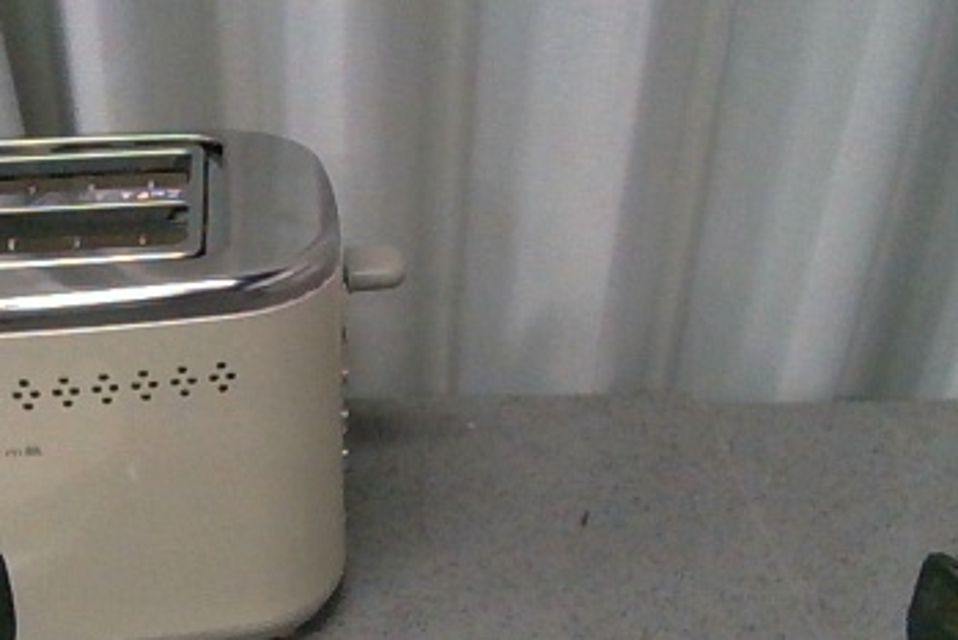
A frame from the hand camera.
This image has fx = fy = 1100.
Suppose someone pokes the toaster seen at (x=53, y=352) so it slides left in the picture; does it go toward the centre or away from the centre of the frame?
a. toward the centre b. away from the centre
b
For a narrow frame that holds only half the photo, right or left, which half should go in so the toaster seen at (x=53, y=352) is included?
a. right b. left
b
